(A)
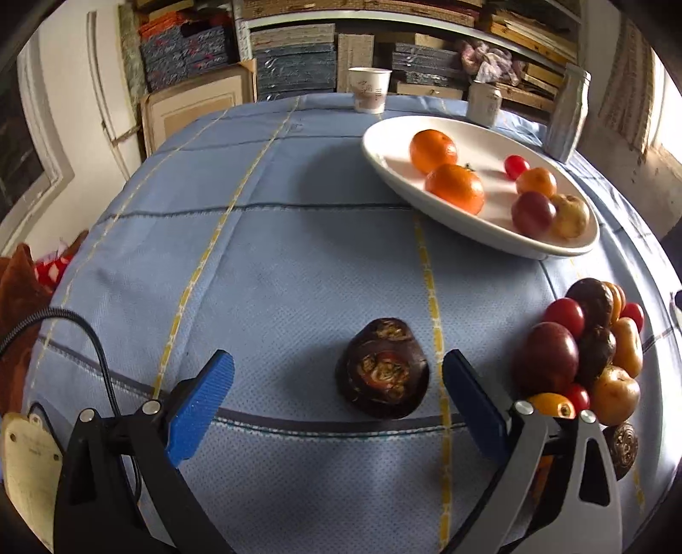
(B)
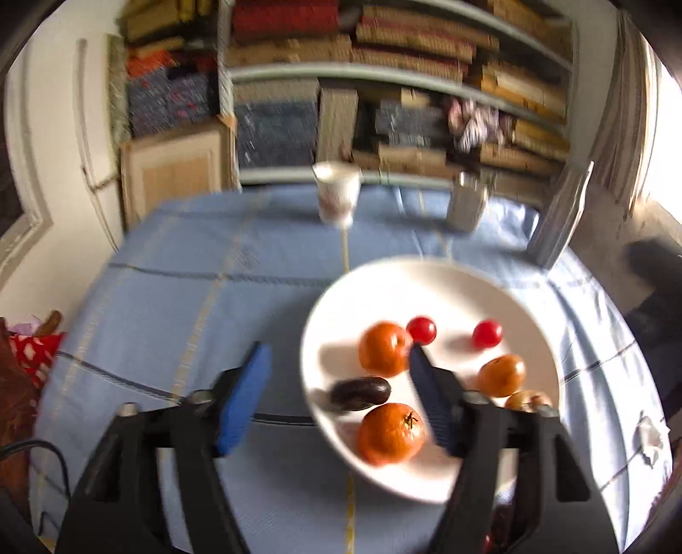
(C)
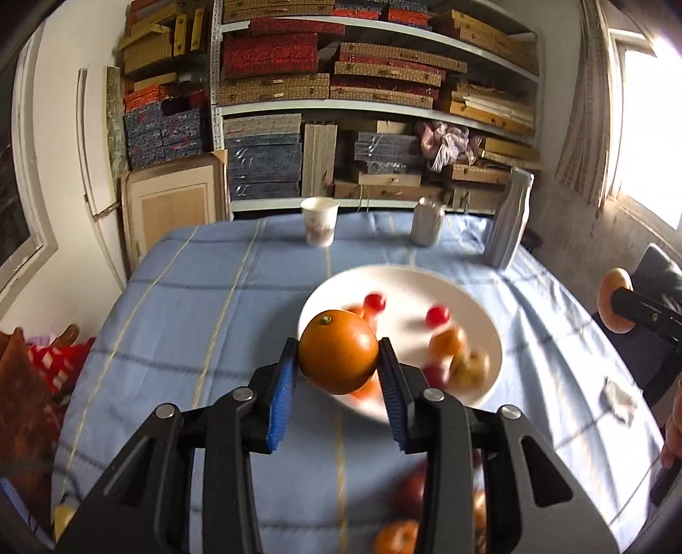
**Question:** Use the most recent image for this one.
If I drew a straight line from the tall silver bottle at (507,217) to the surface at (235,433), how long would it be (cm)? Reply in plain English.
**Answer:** 54.2 cm or so.

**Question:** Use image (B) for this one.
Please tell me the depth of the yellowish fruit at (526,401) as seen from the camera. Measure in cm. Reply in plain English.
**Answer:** I'd say 15.3 cm.

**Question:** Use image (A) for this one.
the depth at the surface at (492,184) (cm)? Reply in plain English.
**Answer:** Approximately 22.8 cm.

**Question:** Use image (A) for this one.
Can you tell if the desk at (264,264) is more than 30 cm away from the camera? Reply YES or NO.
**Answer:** NO.

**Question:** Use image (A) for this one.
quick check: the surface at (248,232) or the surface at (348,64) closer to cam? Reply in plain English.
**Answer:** Going with the surface at (248,232).

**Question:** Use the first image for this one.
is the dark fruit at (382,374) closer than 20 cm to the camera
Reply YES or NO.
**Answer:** YES.

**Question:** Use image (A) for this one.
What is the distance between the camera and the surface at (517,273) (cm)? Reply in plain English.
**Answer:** Roughly 16.0 cm.

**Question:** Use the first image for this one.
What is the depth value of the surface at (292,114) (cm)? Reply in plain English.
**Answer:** 39.3 cm.

